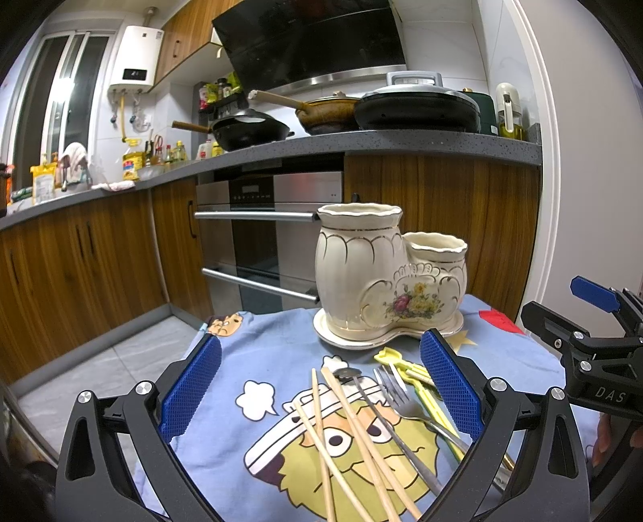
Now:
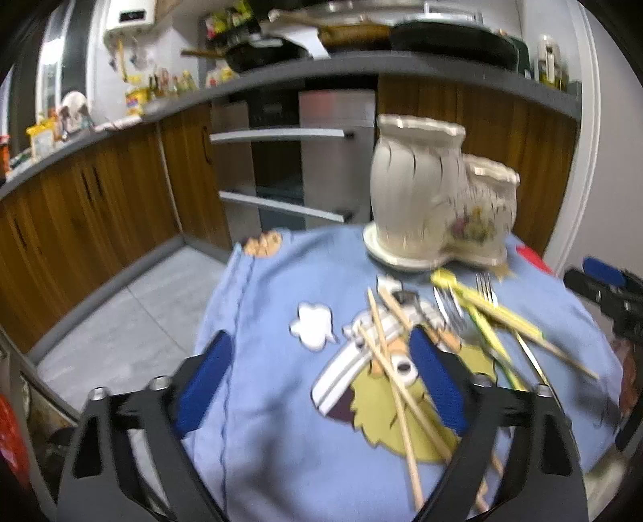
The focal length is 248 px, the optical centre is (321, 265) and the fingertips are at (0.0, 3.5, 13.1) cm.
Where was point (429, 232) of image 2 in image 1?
[368, 314]
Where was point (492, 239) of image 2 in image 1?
[439, 311]
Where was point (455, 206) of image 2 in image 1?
[393, 286]
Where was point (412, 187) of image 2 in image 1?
[345, 273]
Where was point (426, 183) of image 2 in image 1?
[359, 268]
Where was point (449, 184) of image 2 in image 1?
[382, 267]
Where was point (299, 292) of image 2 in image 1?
[249, 371]
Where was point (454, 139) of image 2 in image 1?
[386, 221]
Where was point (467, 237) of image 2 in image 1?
[413, 313]
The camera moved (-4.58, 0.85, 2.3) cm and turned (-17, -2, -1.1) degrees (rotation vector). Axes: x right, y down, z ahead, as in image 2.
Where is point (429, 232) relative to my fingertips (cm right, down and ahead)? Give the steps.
Same point in image 1: (368, 314)
Lens distortion: too large to triangulate
Depth ≈ 21.2 cm
Right of the camera ≈ 9.9 cm
Down from the camera ≈ -3.0 cm
From the fingertips = (right, down, depth) − fingertips = (9.9, -3.0, 21.2) − (0.0, 3.5, 13.1) = (9.9, -6.5, 8.1) cm
Would the fingertips close on that exact spot? no
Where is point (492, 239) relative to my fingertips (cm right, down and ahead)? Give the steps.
Same point in image 1: (439, 311)
Lens distortion: too large to triangulate
Depth ≈ 21.5 cm
Right of the camera ≈ 17.9 cm
Down from the camera ≈ -2.7 cm
From the fingertips = (right, down, depth) − fingertips = (17.9, -2.7, 21.5) − (0.0, 3.5, 13.1) = (17.9, -6.2, 8.4) cm
Would the fingertips close on that exact spot? no
